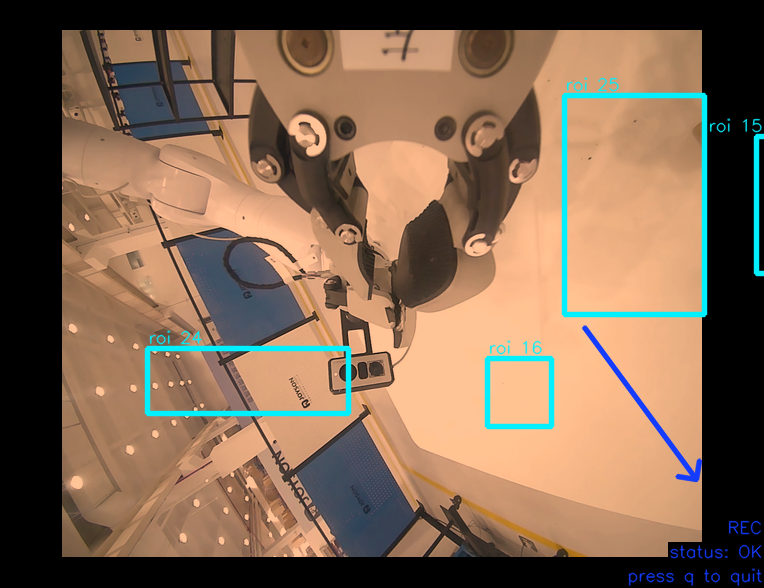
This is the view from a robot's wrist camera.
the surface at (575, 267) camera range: 0.23 metres
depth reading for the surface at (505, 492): 1.59 metres
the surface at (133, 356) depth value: 4.68 metres
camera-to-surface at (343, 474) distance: 2.54 metres
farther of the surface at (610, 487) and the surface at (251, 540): the surface at (251, 540)
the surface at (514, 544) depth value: 1.75 metres
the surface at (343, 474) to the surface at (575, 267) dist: 3.15 metres
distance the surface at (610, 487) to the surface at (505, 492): 1.84 metres
